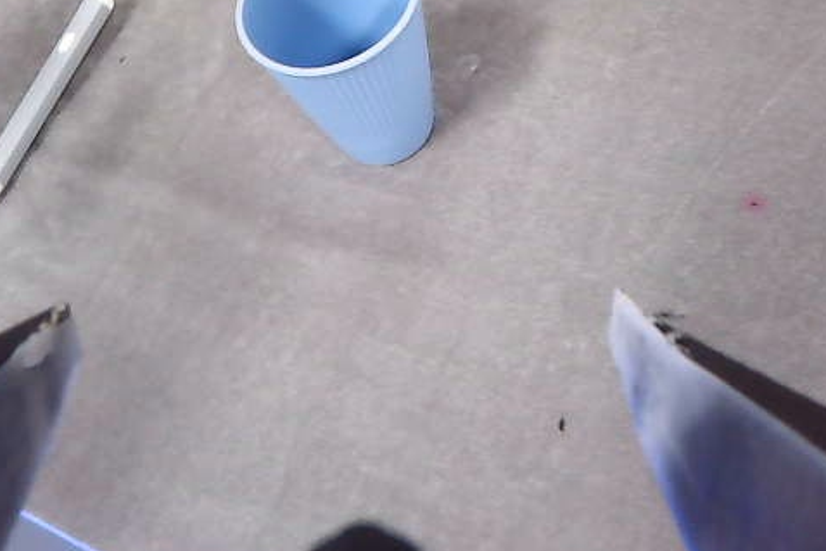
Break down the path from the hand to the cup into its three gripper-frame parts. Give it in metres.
0.011 metres to the left, 0.008 metres up, 0.276 metres forward.
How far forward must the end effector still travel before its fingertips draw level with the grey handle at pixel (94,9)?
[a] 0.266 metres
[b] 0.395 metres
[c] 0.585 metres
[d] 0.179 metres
b
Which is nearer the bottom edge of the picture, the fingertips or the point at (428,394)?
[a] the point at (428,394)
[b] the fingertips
a
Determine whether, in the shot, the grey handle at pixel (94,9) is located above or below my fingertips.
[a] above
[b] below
a
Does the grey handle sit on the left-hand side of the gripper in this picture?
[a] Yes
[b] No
a
